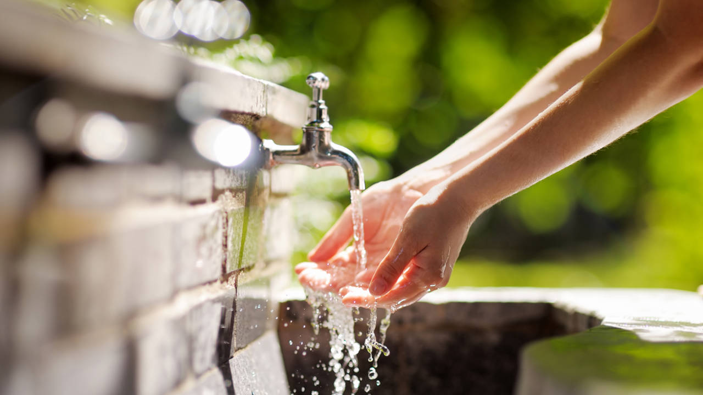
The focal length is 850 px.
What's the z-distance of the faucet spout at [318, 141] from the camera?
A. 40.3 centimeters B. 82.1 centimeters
B. 82.1 centimeters
